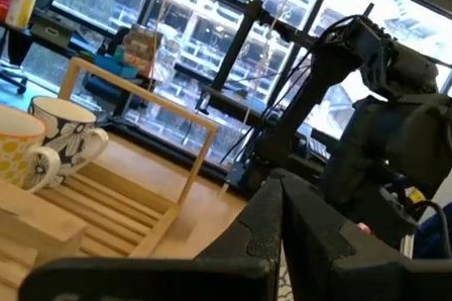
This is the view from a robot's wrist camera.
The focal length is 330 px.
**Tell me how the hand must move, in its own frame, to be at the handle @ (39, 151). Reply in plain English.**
Measured from the fingertips in the gripper frame, the handle @ (39, 151) lies 9.3 inches to the left, 3.2 inches down and 8.8 inches forward.

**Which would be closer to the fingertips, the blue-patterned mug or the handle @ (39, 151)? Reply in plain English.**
Of the blue-patterned mug and the handle @ (39, 151), the one with less distance to the fingertips is the handle.

